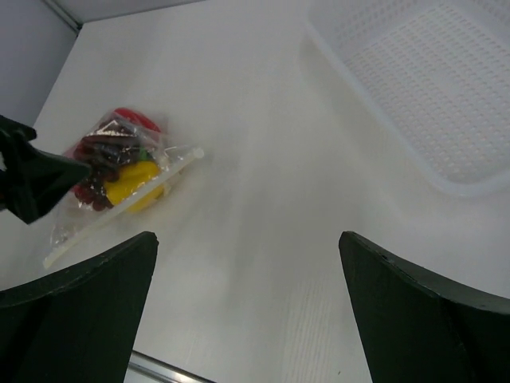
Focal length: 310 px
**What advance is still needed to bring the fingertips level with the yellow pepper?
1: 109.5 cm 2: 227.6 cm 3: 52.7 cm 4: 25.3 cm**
4

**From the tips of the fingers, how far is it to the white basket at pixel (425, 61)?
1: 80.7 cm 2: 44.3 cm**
2

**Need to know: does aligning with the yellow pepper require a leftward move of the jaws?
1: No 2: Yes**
2

